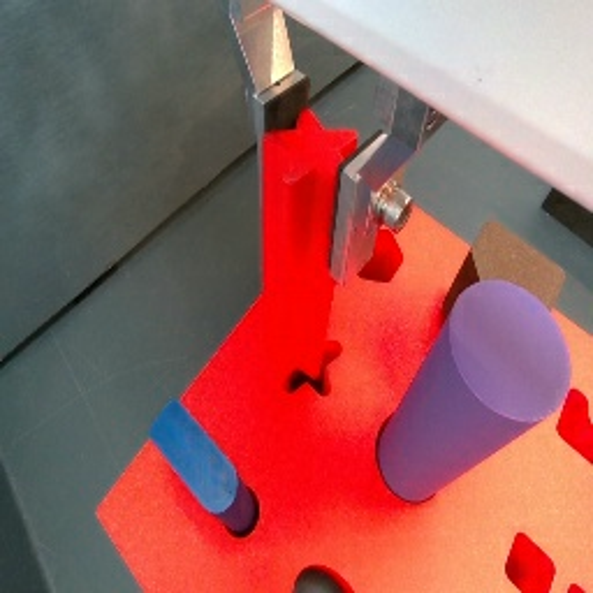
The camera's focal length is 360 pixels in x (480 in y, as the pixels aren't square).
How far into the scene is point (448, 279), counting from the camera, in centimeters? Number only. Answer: 22.5
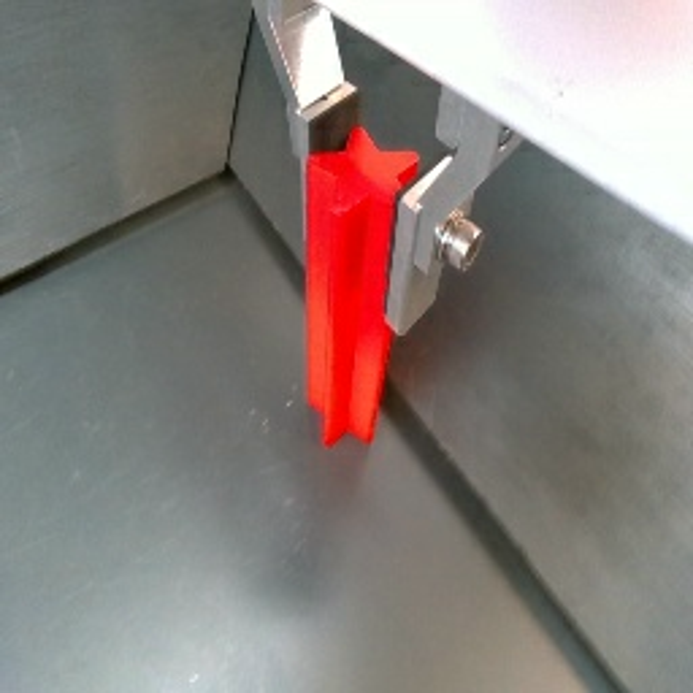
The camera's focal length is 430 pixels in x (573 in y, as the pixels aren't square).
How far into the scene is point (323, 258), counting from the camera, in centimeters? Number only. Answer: 14.5
